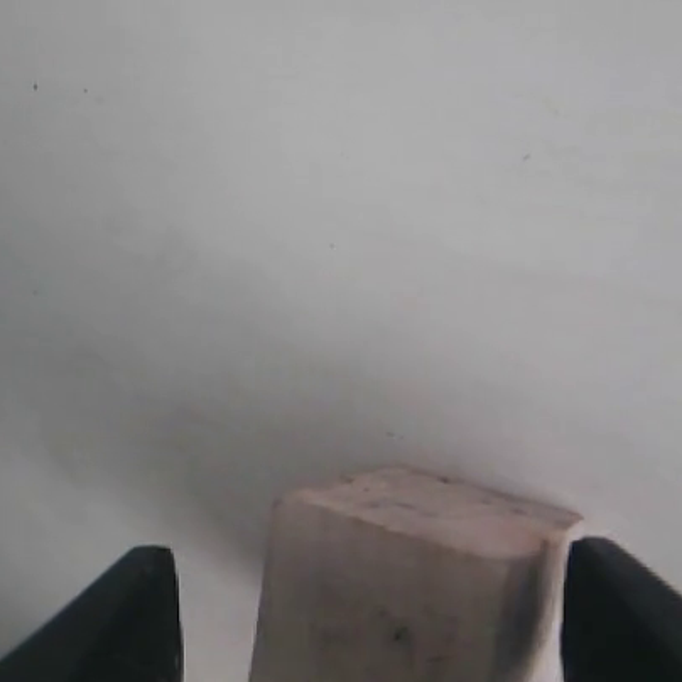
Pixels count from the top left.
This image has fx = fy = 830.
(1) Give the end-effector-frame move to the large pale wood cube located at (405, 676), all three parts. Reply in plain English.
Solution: To land the fingertips on the large pale wood cube located at (405, 676), translate the gripper 5 mm right, 8 mm down and 4 mm back.
